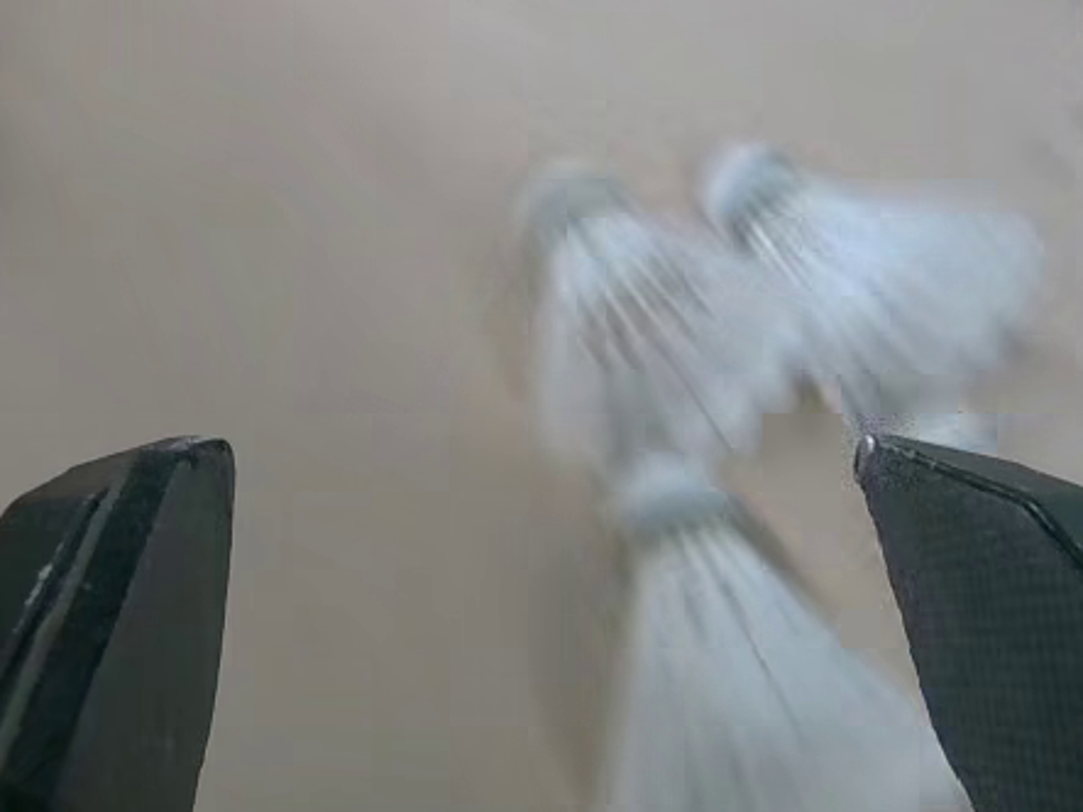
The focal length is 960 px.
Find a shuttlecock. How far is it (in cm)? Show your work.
Position in the image: (649, 306)
Edges: (536, 317), (787, 298)
Apparent size = √((787 − 536)² + (317 − 298)²) = 252 px
Actual size ≈ 6.2 cm
Distance = focal length × actual size ÷ apparent size = 960 × 6.2 ÷ 252 = 23.6 cm
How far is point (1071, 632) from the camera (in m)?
0.069
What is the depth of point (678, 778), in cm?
16.5
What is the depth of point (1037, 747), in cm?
7.3
